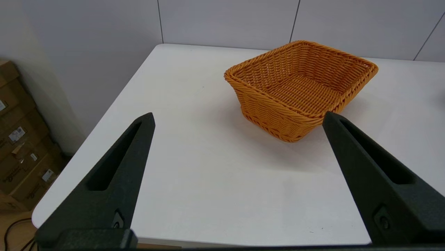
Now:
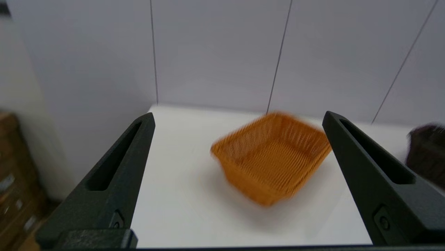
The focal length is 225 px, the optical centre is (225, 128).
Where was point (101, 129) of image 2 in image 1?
[104, 76]
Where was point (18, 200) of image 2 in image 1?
[32, 154]
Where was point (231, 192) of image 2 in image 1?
[249, 127]
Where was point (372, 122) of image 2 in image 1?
[413, 60]
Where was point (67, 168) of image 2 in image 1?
[76, 122]
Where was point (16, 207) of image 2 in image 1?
[31, 159]
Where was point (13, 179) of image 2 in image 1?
[23, 132]
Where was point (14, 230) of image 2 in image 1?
[34, 182]
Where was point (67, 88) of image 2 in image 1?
[61, 25]
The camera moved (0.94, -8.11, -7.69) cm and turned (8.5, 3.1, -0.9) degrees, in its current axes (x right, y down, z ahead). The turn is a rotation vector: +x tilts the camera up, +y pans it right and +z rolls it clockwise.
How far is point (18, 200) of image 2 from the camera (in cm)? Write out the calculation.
Same point in image 1: (32, 154)
Lens distortion: small
With the camera's turn undone = (32, 154) rotated by (-8.5, -3.1, 0.9) degrees = (3, 188)
Shift in x = 3 − 18 = -15 px
Pixels from centre = 3 − 225 = -222 px
Depth = (focal length × move right − pixels from centre × move ahead) / shift = (225 × 0.94 − (-222) × (-7.69)) / (-15) = (211.5 − 1707.18) / (-15) = -1495.68 / (-15) = 99.7 cm
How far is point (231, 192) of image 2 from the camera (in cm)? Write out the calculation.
Same point in image 1: (249, 127)
Lens distortion: small
With the camera's turn undone = (249, 127) rotated by (-8.5, -3.1, 0.9) degrees = (237, 161)
Shift in y = 161 − 192 = -31 px
Pixels from centre = 161 − 128 = 33 px
Depth = (focal length × move down − pixels from centre × move ahead) / shift = (225 × (-8.11) − 33 × (-7.69)) / (-31) = (-1824.75 − (-253.77)) / (-31) = -1570.98 / (-31) = 50.7 cm
